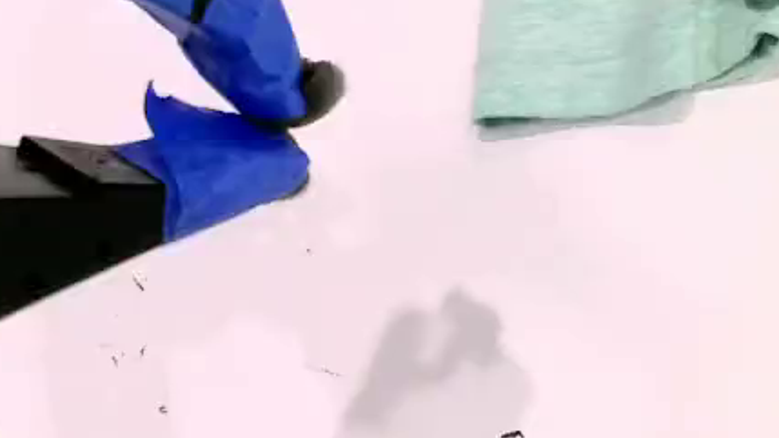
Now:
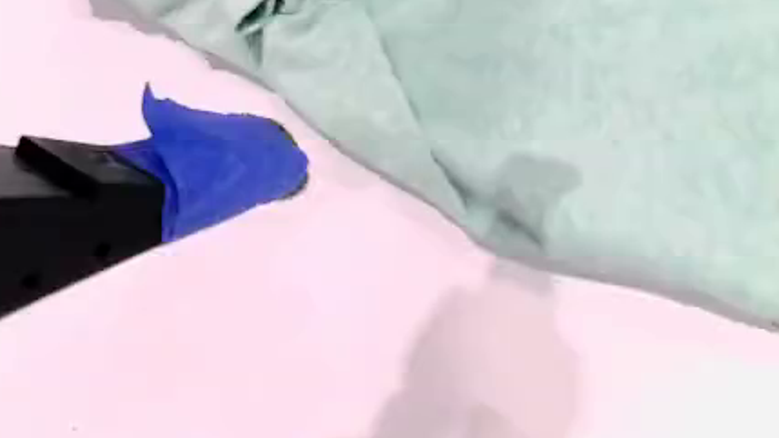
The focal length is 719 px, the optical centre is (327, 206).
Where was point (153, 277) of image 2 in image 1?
[453, 86]
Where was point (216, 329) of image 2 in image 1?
[536, 177]
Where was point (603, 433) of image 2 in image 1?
out of view
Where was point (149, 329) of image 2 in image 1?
[429, 148]
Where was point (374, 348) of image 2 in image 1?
out of view
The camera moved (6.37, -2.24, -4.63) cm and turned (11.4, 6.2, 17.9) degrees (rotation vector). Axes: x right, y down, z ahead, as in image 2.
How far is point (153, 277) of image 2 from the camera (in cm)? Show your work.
In image 1: (453, 86)
Lens distortion: small
With the camera's turn undone = (453, 86) rotated by (-11.4, -6.2, -17.9) degrees = (354, 209)
Parallax in x = 354 - 153 = 201 px
Pixels from centre = 354 - 327 = 27 px
Depth = (focal length × move right - pixels from centre × move ahead) / parallax = (719 × 6.37 - 27 × (-4.63)) / 201 = (4580.03 - (-125.01)) / 201 = 4705.04 / 201 = 23.4 cm
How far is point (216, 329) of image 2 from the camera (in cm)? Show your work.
In image 1: (536, 177)
Lens distortion: small
With the camera's turn undone = (536, 177) rotated by (-11.4, -6.2, -17.9) degrees = (459, 268)
Parallax in x = 459 - 216 = 243 px
Pixels from centre = 459 - 327 = 132 px
Depth = (focal length × move right - pixels from centre × move ahead) / parallax = (719 × 6.37 - 132 × (-4.63)) / 243 = (4580.03 - (-611.16)) / 243 = 5191.19 / 243 = 21.4 cm
